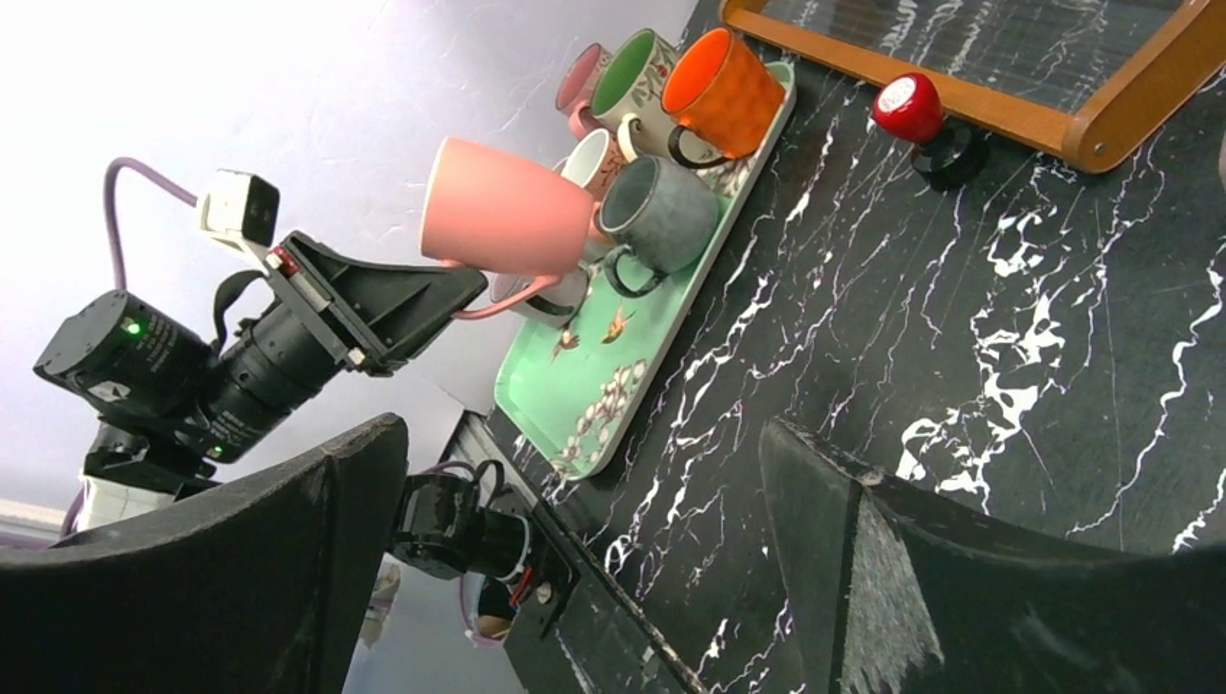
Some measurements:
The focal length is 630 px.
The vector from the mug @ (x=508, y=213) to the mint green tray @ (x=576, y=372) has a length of 32.0 cm.
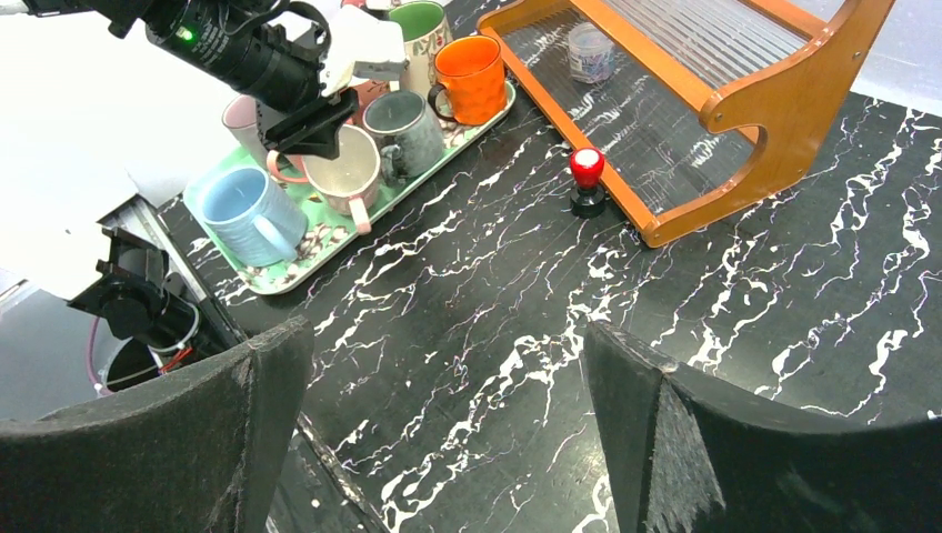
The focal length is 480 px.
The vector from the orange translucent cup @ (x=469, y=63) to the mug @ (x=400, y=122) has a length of 13.6 cm.
